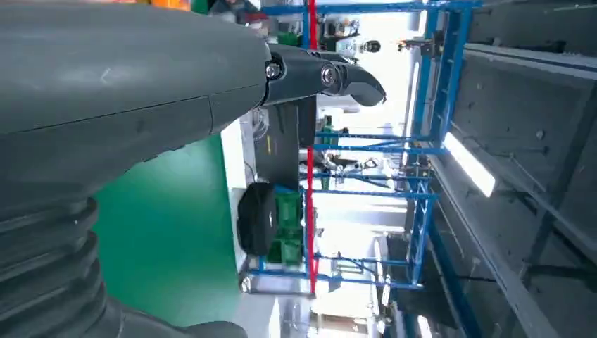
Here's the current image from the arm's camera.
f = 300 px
Prompt: Which one is farther, camera-wise: point (284, 124) or point (103, 232)?
A. point (103, 232)
B. point (284, 124)
Response: B

Prompt: How much is the distance from point (284, 124) to point (103, 232)?
A. 0.67 m
B. 1.86 m
C. 1.12 m
D. 3.10 m
Response: A

